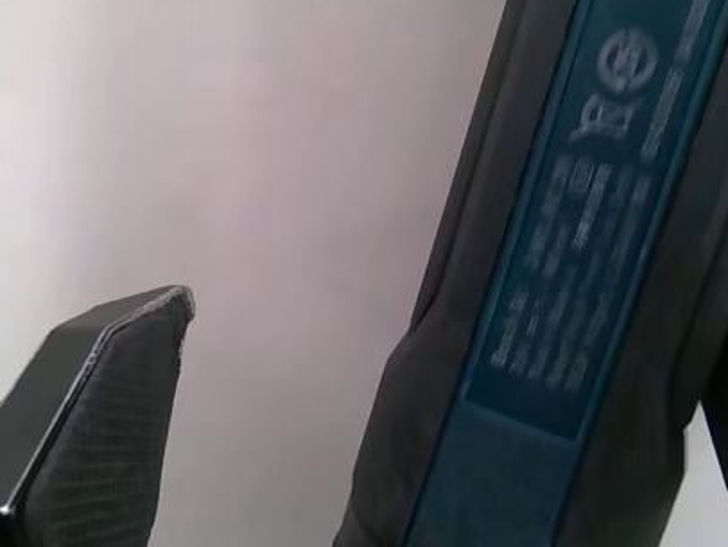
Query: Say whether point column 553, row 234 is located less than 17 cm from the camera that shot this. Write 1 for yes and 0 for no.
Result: 1
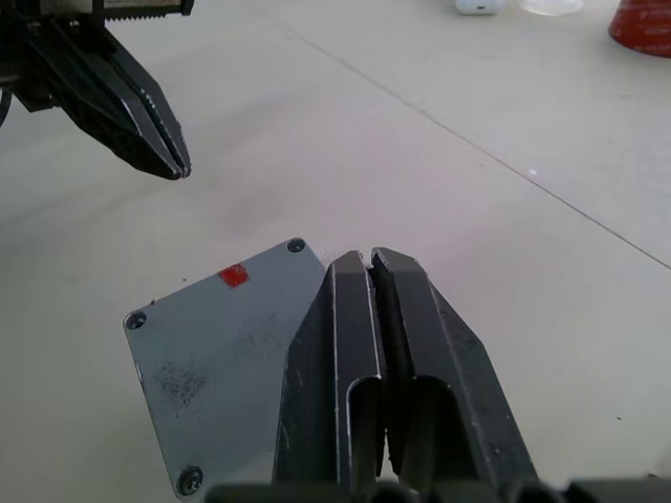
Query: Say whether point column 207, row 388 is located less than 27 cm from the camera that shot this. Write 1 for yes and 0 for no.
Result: 1
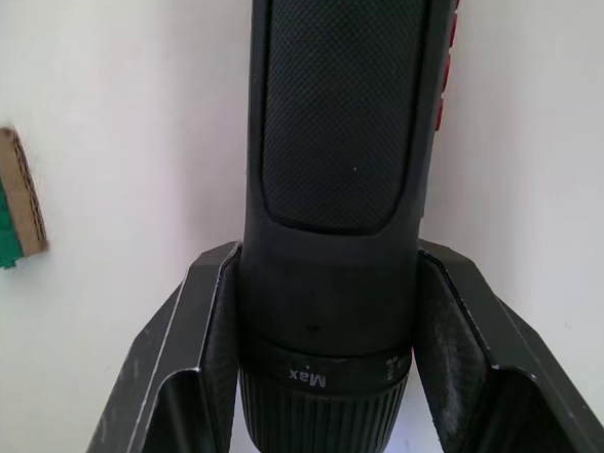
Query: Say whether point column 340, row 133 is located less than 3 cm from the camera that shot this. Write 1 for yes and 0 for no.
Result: 0
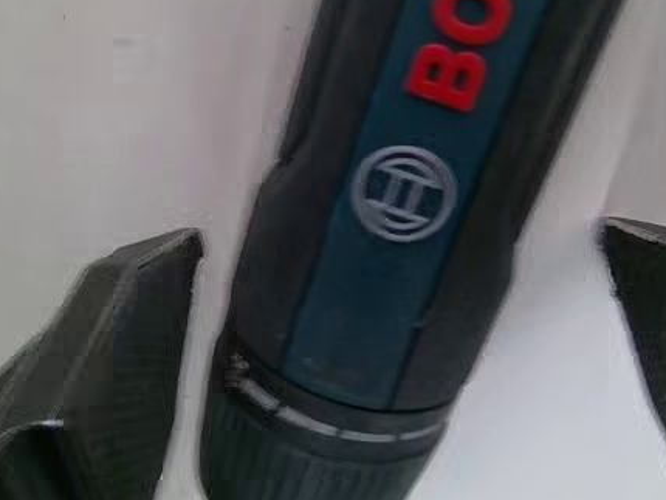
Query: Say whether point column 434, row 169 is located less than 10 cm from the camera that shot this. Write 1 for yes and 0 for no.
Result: 1
